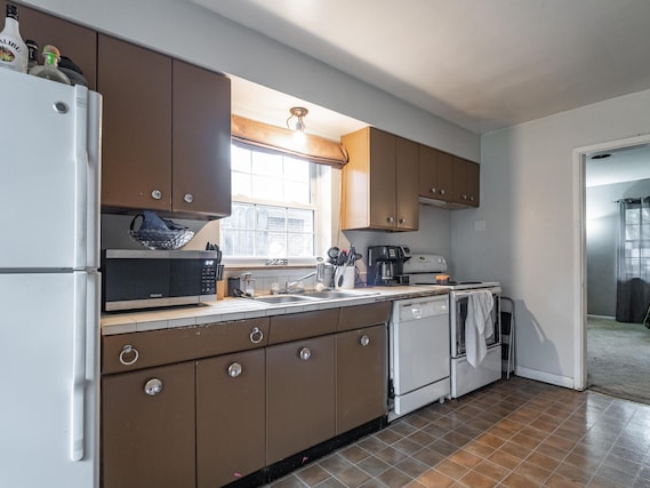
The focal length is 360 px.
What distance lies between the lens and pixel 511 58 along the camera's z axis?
2363 mm

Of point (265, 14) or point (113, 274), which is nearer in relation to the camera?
point (113, 274)

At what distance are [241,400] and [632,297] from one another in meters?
7.27

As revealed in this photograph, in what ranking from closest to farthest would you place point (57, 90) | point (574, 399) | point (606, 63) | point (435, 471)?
point (57, 90) → point (435, 471) → point (606, 63) → point (574, 399)

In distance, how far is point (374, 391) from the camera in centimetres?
234

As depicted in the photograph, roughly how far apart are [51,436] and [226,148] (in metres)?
1.47

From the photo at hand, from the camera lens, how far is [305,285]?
2791 mm

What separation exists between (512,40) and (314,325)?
2.09 meters

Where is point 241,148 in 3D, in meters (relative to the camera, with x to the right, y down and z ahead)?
(-0.58, -0.67, 2.54)

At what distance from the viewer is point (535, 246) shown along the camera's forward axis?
3.40 meters

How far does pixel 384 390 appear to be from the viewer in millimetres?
2405

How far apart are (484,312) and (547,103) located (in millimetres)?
1888

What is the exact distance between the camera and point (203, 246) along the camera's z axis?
2.31 meters

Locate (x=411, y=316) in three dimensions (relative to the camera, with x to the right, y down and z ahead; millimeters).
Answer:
(621, 513, 2539)

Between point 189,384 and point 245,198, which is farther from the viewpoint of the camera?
point 245,198

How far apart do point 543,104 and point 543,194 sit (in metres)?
0.82

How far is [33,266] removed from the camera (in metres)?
1.13

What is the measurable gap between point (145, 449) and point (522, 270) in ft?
11.1

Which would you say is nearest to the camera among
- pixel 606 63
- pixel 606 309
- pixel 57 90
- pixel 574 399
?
pixel 57 90

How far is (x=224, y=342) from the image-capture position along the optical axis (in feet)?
5.50

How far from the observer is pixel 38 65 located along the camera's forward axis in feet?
4.52

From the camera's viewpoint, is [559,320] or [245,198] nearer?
[245,198]

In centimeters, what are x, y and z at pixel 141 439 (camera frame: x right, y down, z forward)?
(-74, 79, 149)
